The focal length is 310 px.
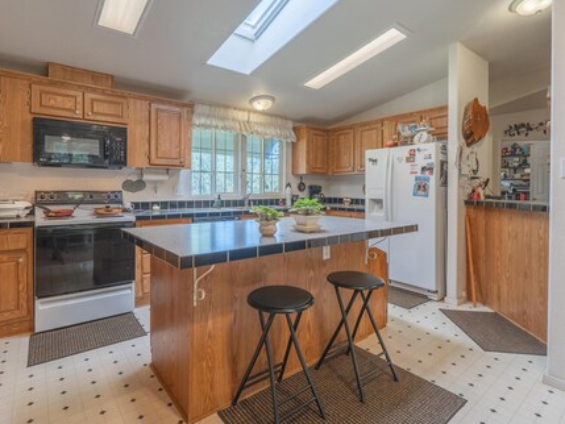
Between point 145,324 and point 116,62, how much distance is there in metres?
2.46

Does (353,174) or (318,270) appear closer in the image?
(318,270)

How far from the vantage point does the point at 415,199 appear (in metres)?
3.63

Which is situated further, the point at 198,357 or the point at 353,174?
the point at 353,174

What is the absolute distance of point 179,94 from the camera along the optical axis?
3.69m

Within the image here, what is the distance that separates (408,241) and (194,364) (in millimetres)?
2839

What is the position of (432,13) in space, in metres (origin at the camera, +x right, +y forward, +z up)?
(1.30, 2.74, 1.75)

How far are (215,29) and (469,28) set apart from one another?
7.88ft

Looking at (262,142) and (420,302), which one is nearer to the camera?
(420,302)

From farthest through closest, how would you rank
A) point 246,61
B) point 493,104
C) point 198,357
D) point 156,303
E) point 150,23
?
point 493,104 > point 246,61 > point 150,23 > point 156,303 > point 198,357

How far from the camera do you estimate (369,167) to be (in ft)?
13.3

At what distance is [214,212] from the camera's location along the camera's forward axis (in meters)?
3.67

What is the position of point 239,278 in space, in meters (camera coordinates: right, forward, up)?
(-0.25, 1.76, -0.36)

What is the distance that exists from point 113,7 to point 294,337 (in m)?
2.71

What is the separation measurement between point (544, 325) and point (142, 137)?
397 cm

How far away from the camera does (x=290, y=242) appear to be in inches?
63.3

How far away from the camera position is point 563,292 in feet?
6.57

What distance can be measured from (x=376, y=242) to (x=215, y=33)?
7.67 ft

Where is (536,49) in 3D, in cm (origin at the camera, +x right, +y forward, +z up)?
(276, 353, 180)

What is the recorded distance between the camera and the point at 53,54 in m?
2.59

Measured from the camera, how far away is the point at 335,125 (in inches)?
212

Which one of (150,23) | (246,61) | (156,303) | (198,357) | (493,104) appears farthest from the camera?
(493,104)

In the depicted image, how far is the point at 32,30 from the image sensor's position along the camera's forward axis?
227 centimetres
